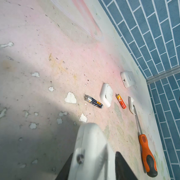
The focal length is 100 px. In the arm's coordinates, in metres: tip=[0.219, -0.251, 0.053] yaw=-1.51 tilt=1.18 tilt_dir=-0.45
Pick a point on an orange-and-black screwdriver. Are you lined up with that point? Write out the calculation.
Orange-and-black screwdriver: at (147, 154)
Going straight down, the gripper lands at: (93, 156)
Error right in the image ≈ 0.260 m
Error up in the image ≈ 0.000 m
Image right, in the arm's axes = (cos(yaw), sin(yaw)) = (cos(-1.51), sin(-1.51)) = (0.061, -0.998)
Image up, in the arm's axes = (-sin(yaw), cos(yaw)) = (0.998, 0.061)
Move = error right × image right + error up × image up = 0.260 × (0.061, -0.998) + 0.000 × (0.998, 0.061) = (0.016, -0.259) m
Goal = tip + move = (0.219, -0.251) + (0.016, -0.259) = (0.235, -0.510) m
Distance to move = √(0.016² + (-0.259)²) = 0.259 m
Lined up (within 0.02 m)? 0.259 ≥ 0.02, so no
